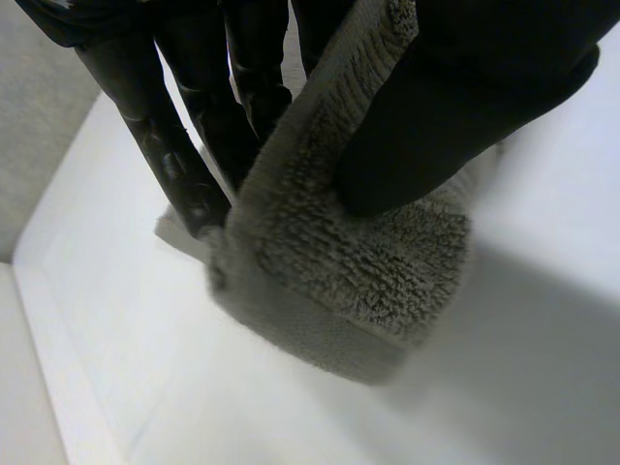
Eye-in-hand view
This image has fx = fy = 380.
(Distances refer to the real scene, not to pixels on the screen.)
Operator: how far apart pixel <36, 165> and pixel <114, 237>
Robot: 29.0 cm
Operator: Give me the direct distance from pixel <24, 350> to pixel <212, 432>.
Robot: 32.2 cm
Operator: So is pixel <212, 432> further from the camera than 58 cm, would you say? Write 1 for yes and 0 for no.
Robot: 0
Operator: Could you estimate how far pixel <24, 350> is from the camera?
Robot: 47.5 cm
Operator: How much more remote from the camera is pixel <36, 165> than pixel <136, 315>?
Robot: 23.3 cm
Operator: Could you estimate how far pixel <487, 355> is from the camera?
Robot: 23.6 cm
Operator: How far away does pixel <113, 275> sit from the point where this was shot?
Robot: 45.7 cm
